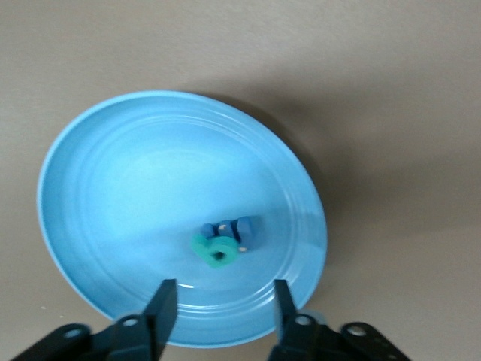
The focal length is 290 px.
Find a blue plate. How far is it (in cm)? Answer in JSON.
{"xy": [113, 188], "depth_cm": 20.3}
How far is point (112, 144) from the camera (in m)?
0.190
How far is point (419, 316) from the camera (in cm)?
22.4
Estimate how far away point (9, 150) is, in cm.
21.3
